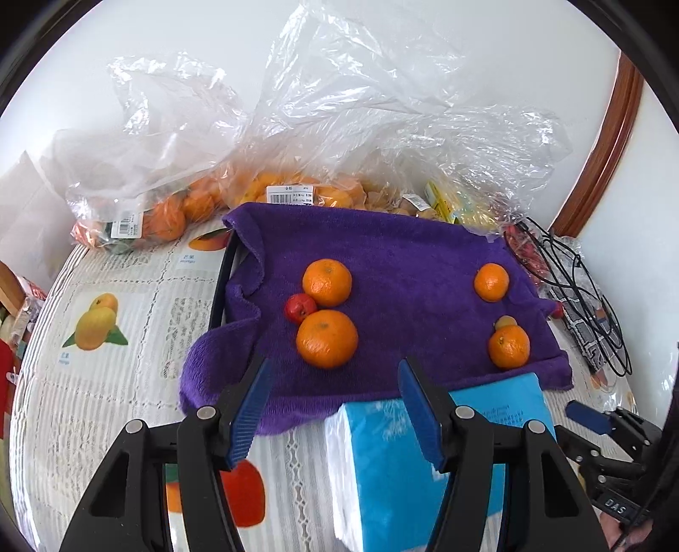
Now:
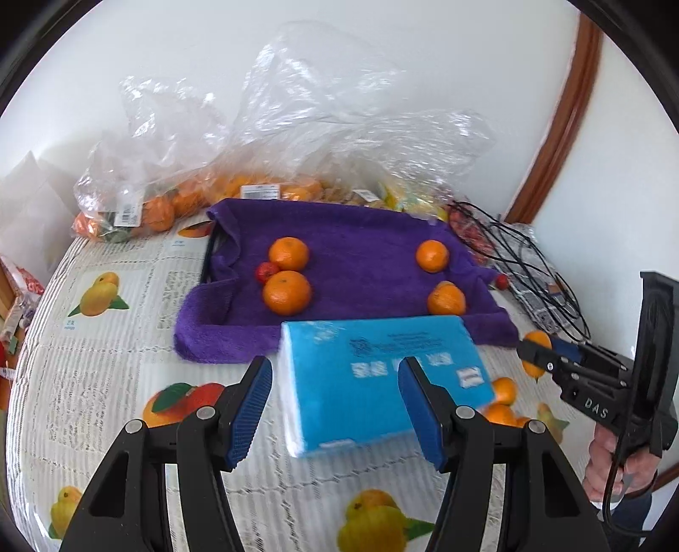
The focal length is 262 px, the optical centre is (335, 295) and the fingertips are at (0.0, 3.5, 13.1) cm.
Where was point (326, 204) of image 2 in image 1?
[371, 213]
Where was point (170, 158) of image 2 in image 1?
[169, 157]
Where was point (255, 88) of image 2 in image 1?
[282, 63]
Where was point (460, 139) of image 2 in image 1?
[540, 147]
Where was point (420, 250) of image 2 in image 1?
[479, 275]
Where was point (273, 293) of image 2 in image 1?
[310, 342]
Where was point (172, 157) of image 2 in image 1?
[171, 155]
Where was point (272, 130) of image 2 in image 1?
[306, 117]
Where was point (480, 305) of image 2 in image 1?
[541, 347]
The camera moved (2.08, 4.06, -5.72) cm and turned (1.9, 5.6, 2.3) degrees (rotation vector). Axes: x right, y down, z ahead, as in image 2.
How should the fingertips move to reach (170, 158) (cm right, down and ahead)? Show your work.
In image 1: (169, 157)
Lens distortion: too large to triangulate
Depth ≈ 19.5 cm
Right of the camera ≈ -16.3 cm
Down from the camera ≈ -13.5 cm
From the fingertips = (right, down, depth) - fingertips = (-16.3, -13.5, 19.5) - (0.0, 3.5, 13.1) = (-16.3, -17.0, 6.4) cm
Between the fingers? no
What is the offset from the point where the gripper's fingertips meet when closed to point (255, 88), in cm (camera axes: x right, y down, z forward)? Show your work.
In image 1: (282, 63)
Lens distortion: too large to triangulate
Depth ≈ 19.3 cm
Right of the camera ≈ -8.1 cm
Down from the camera ≈ -20.7 cm
From the fingertips = (right, down, depth) - fingertips = (-8.1, -20.7, 19.3) - (0.0, 3.5, 13.1) = (-8.1, -24.2, 6.2) cm
Between the fingers? no
